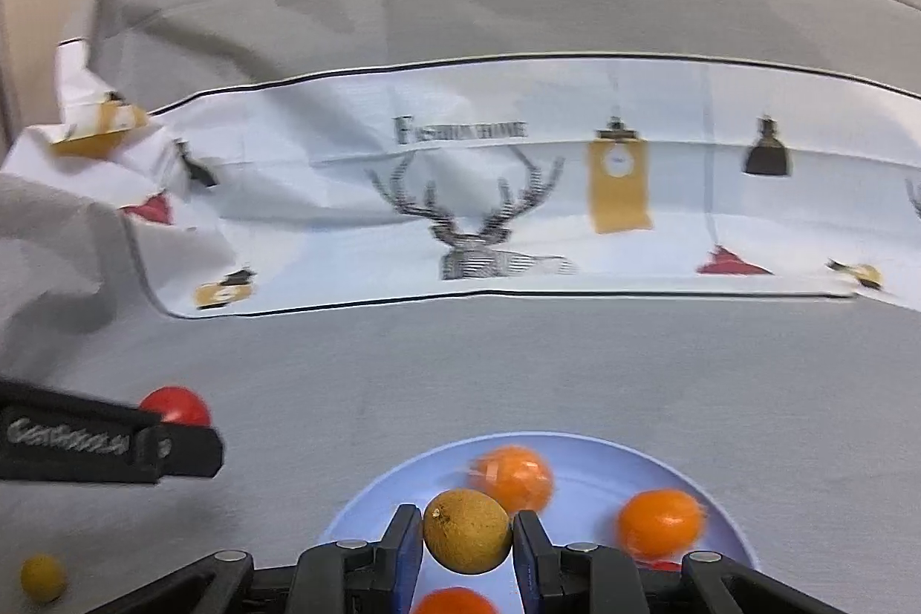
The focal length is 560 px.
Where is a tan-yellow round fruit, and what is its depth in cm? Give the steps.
Location: (467, 530)
Edge pixels: (467, 488), (467, 575)
Size in the image = 575 − 488 = 87 px
True size ≈ 2.2 cm
Distance from the camera = focal length × true size / size in the image = 560 × 2.2 / 87 = 14.2 cm
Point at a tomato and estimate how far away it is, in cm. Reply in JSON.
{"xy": [175, 406], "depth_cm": 17.9}
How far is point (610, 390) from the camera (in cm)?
35.3
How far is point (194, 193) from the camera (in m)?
0.500
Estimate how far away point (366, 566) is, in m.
0.100
